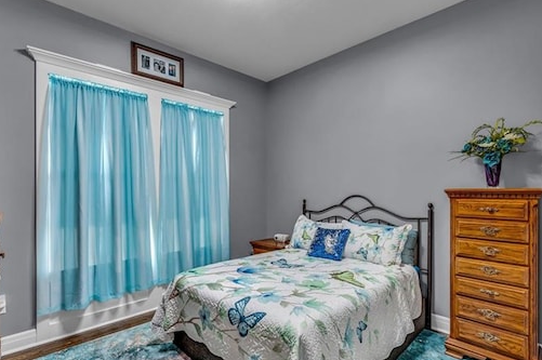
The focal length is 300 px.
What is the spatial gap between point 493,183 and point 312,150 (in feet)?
6.53

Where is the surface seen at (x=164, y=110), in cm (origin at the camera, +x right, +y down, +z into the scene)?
(-120, -77, 329)

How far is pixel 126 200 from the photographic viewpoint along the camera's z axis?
2914 mm

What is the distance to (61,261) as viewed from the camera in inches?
97.1

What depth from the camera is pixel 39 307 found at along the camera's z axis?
2.34 meters

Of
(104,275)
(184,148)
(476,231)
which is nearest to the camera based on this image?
(476,231)

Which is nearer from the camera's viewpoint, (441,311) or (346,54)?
(441,311)

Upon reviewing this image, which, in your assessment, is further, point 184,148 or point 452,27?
point 184,148

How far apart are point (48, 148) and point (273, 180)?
277cm

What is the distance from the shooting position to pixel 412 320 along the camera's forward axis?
97.3 inches

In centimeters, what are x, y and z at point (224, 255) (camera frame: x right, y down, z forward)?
(-61, 98, 375)

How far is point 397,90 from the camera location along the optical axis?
125 inches

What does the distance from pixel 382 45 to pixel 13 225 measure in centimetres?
387

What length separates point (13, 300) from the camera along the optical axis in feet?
7.41

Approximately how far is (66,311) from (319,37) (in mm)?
3668

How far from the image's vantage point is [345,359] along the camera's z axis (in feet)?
5.29

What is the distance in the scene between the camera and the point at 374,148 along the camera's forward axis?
3313 mm

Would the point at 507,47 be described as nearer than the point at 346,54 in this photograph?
Yes

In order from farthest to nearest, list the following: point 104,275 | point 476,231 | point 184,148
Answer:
point 184,148, point 104,275, point 476,231

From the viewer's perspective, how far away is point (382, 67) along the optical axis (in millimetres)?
3290

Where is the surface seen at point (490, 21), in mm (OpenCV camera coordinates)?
(1838, -1334, 2663)

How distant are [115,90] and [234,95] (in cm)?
160

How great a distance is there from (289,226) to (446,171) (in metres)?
2.05
